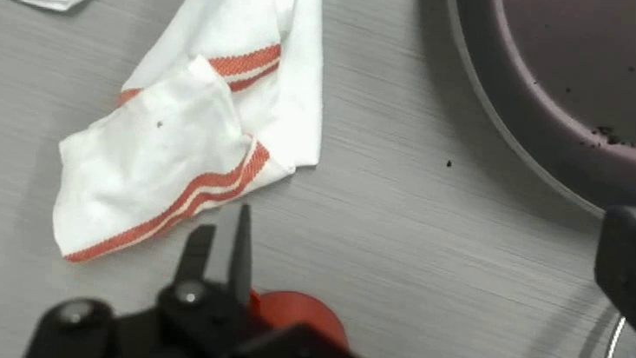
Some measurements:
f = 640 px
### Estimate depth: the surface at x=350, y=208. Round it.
approx. 16 in

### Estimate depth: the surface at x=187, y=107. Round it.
approx. 13 in

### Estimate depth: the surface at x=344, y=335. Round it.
approx. 16 in

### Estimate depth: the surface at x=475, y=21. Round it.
approx. 14 in

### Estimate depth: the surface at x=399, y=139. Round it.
approx. 15 in

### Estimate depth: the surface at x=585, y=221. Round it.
approx. 16 in

